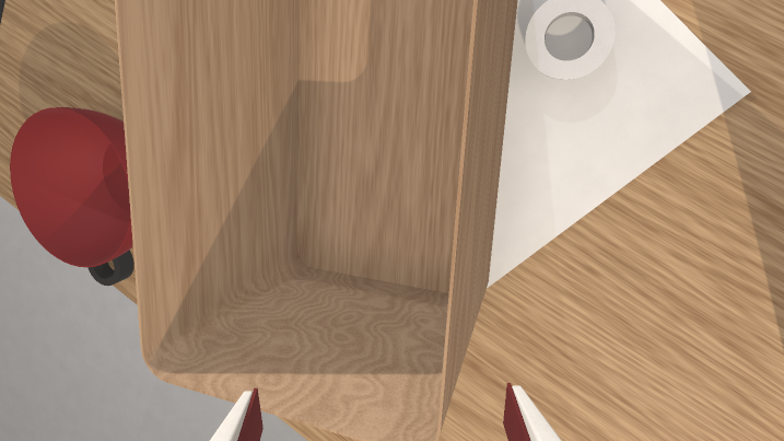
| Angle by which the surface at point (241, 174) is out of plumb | 0 deg |
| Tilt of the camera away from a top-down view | 24 deg |
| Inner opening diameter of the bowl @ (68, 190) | 14.4 cm |
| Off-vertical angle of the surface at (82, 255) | 7 deg |
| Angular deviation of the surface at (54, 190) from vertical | 19 deg |
